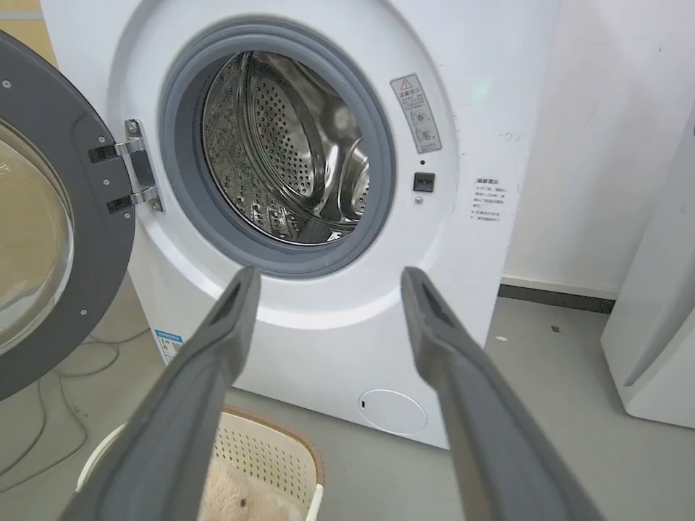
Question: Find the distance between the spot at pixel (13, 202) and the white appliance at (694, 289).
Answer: 94.3 centimeters.

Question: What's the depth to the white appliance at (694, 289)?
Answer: 55.6 centimeters.

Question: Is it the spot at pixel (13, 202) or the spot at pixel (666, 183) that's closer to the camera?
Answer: The spot at pixel (13, 202).

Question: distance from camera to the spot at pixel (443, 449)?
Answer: 64.0 centimeters.

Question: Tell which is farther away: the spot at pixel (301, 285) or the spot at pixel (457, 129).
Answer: The spot at pixel (301, 285).

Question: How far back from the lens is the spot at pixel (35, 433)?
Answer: 65.5 centimeters.

